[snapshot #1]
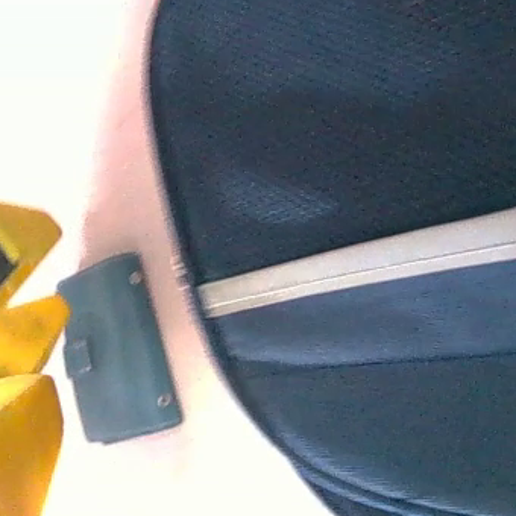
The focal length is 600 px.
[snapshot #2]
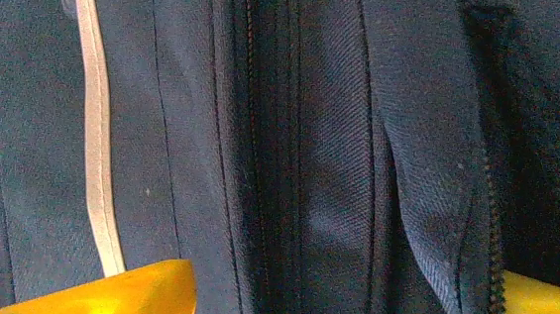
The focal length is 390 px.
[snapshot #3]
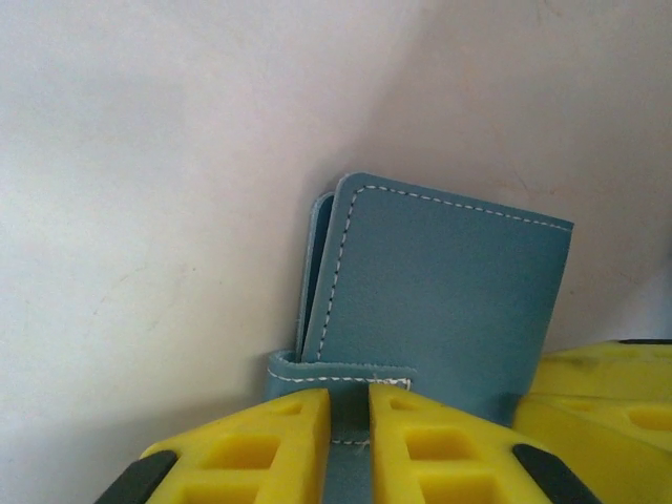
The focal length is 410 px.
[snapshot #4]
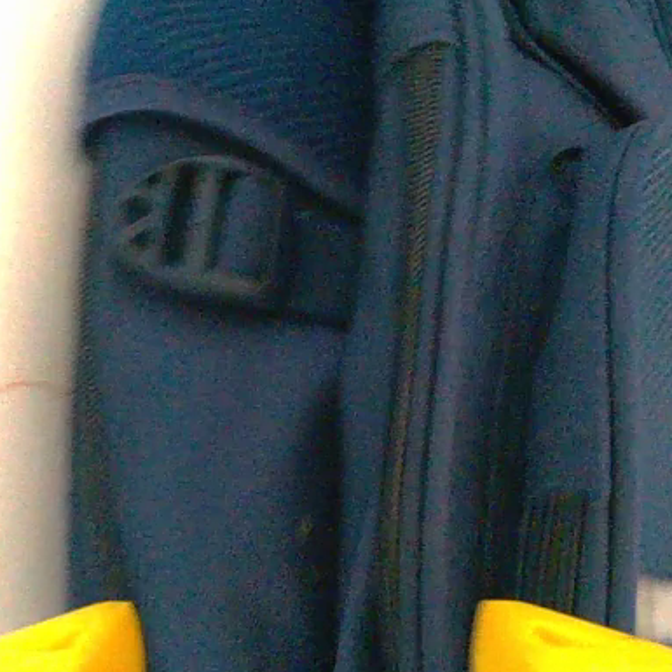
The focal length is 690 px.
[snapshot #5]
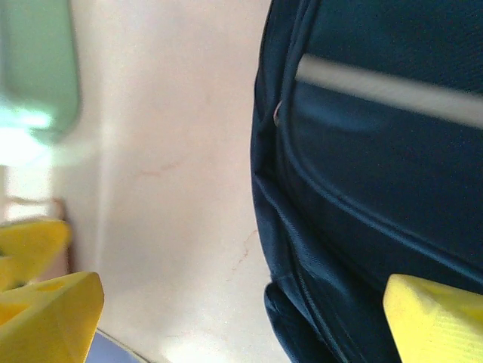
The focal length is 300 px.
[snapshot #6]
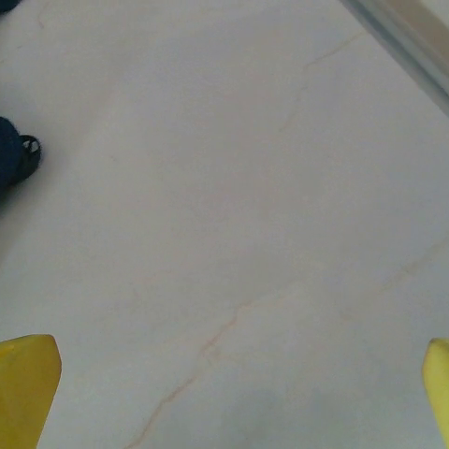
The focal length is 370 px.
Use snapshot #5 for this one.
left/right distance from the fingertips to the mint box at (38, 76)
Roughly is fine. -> The lateral move that lines the hand up with the mint box at (38, 76) is 243 millimetres to the left.
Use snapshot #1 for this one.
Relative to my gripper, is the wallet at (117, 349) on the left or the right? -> Relative to the gripper, the wallet at (117, 349) is on the left.
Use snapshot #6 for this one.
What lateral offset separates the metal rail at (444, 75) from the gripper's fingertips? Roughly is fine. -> The TCP must translate sideways to align with the metal rail at (444, 75), by 155 millimetres to the right.
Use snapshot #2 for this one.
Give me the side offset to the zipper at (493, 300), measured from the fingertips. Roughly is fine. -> The left-right offset of the zipper at (493, 300) with respect to the end effector is 31 millimetres to the right.
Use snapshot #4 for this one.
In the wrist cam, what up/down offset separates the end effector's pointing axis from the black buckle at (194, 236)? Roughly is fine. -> Seen from the wrist camera, the black buckle at (194, 236) sits off the gripper axis vertically, at 33 millimetres up.
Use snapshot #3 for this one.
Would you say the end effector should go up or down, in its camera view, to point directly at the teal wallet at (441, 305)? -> For the fingers to point right at the teal wallet at (441, 305), the wrist-cam view says move up.
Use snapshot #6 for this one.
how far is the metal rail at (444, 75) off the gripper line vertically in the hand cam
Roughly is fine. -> In the wrist view, the vertical jog that puts the tool tip in line with the metal rail at (444, 75) is 49 millimetres up.
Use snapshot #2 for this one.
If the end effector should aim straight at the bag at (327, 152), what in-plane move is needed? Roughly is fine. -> The end effector points straight at the bag at (327, 152) after shifting 2 millimetres to the right and 26 millimetres up.
